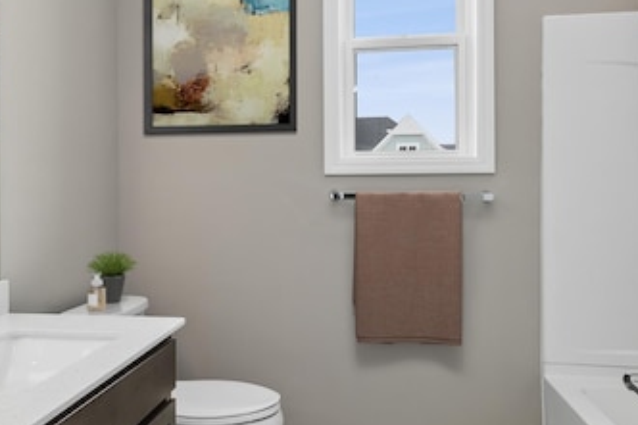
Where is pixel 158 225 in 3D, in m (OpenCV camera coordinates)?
(-0.72, 0.06, 2.66)

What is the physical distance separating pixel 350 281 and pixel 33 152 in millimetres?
1335

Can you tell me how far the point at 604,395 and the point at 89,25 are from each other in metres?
2.51

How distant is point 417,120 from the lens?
262 centimetres

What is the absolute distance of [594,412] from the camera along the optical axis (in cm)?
211

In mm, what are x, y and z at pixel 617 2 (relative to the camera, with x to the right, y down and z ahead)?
(1179, -831, 2437)

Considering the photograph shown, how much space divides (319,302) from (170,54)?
127 cm

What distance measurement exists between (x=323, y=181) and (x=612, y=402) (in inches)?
55.7

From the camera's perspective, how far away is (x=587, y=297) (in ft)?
8.10

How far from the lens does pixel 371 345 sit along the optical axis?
101 inches

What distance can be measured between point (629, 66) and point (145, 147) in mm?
2027

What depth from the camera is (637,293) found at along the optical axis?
96.9 inches

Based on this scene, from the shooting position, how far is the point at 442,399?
2.54 metres

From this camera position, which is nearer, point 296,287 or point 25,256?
point 25,256

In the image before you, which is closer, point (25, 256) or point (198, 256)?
point (25, 256)

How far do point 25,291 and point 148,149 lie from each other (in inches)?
34.9

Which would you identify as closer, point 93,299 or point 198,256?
point 93,299

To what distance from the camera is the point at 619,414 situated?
7.79 feet

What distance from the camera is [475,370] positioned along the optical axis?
8.29 ft

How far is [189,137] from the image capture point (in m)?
2.63

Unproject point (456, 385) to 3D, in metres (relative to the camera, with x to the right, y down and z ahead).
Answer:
(0.56, 0.71, 2.54)
